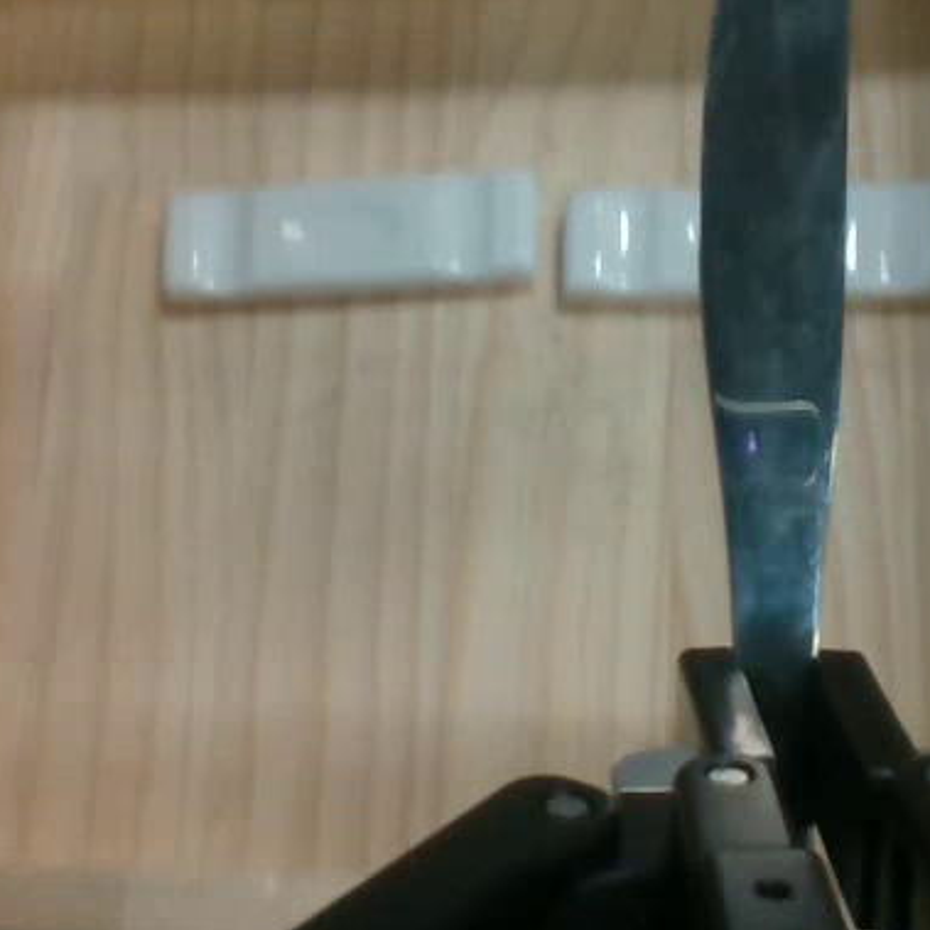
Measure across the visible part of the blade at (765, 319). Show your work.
Actual span ~ 1.5 cm
Opposite edges: (705, 319), (842, 321)
Span in the image = sqrt((842 - 705)**2 + (321 - 319)**2) = 137 px
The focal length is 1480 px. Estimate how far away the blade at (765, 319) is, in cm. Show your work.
Depth = focal length * actual span / span in the image = 1480 * 1.5 / 137 = 16.2 cm
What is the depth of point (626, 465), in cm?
42.5
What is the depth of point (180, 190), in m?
0.468
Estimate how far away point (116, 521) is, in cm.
44.1
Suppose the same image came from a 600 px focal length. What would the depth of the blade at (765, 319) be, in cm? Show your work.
Depth = focal length * actual span / span in the image = 600 * 1.5 / 137 = 6.6 cm
